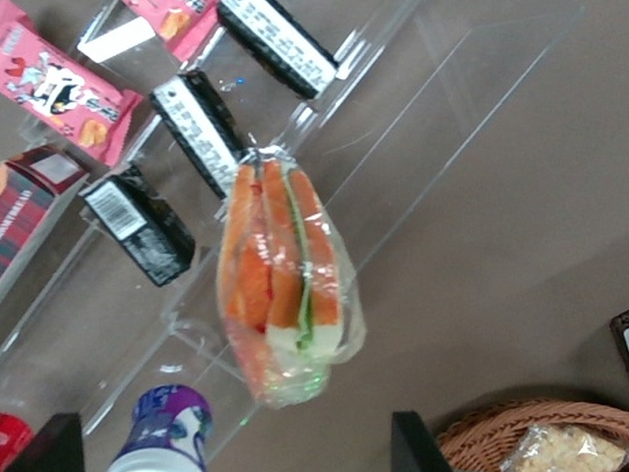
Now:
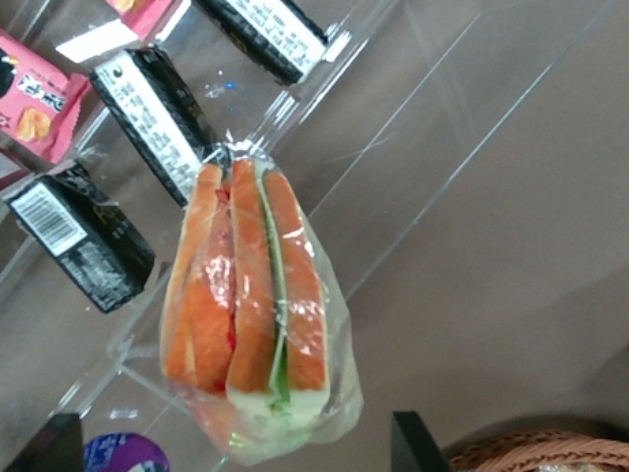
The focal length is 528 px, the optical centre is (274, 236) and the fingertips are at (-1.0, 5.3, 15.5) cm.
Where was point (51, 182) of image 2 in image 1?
[117, 180]
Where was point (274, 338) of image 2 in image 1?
[300, 291]
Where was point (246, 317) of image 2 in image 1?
[280, 276]
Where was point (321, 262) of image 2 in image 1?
[335, 238]
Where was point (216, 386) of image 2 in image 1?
[258, 328]
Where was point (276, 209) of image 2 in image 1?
[299, 199]
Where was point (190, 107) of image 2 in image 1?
[227, 118]
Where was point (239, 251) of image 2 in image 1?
[272, 230]
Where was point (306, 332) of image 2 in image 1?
[325, 283]
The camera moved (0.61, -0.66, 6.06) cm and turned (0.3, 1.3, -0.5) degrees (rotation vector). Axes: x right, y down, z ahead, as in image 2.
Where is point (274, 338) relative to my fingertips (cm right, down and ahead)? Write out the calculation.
Same point in image 1: (300, 291)
Lens distortion: small
Without the rotation = (300, 291) rotated by (-0.3, -1.3, 0.5) degrees = (288, 294)
Disparity in y = 294 - 338 = -44 px
Pixels from centre = 294 - 236 = 58 px
Depth = (focal length × move down - pixels from centre × move ahead) / disparity = (528 × (-0.66) - 58 × 6.06) / (-44) = (-348.48 - 351.48) / (-44) = -699.96 / (-44) = 15.9 cm
Right of the camera = (x - centre x) × depth / focal length = (274 - 274) × 15.9 / 528 = 0.0 cm
Down from the camera = (y - centre y) × depth / focal length = (338 - 236) × 15.9 / 528 = 3.1 cm
Offset = (right, down, depth) - fingertips = (0.0, 3.1, 15.9) - (-1.0, 5.3, 15.5) = (1.0, -2.2, 0.4) cm
Would closing now pinch that exact spot? no
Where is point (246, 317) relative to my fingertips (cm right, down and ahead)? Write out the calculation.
Same point in image 1: (280, 276)
Lens distortion: small
Without the rotation = (280, 276) rotated by (-0.3, -1.3, 0.5) degrees = (268, 279)
Disparity in y = 279 - 317 = -38 px
Pixels from centre = 279 - 236 = 43 px
Depth = (focal length × move down - pixels from centre × move ahead) / disparity = (528 × (-0.66) - 43 × 6.06) / (-38) = (-348.48 - 260.58) / (-38) = -609.06 / (-38) = 16.0 cm
Right of the camera = (x - centre x) × depth / focal length = (246 - 274) × 16.0 / 528 = -0.8 cm
Down from the camera = (y - centre y) × depth / focal length = (317 - 236) × 16.0 / 528 = 2.5 cm
Offset = (right, down, depth) - fingertips = (-0.8, 2.5, 16.0) - (-1.0, 5.3, 15.5) = (0.2, -2.8, 0.5) cm
Would closing now pinch that exact spot? no
